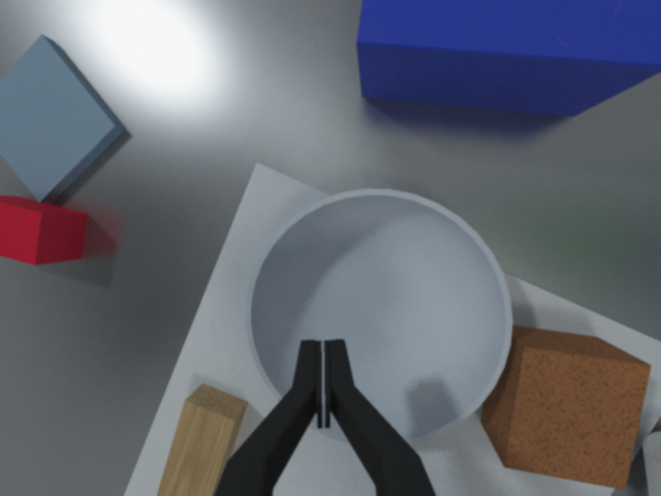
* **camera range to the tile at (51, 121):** 0.21 m
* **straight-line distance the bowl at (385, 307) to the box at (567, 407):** 0.10 m
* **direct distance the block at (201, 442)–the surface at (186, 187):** 0.15 m
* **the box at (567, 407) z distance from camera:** 0.15 m
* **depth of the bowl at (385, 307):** 0.19 m
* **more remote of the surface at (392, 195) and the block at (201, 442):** The block at (201, 442)
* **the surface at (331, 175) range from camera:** 0.20 m
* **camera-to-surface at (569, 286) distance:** 0.19 m
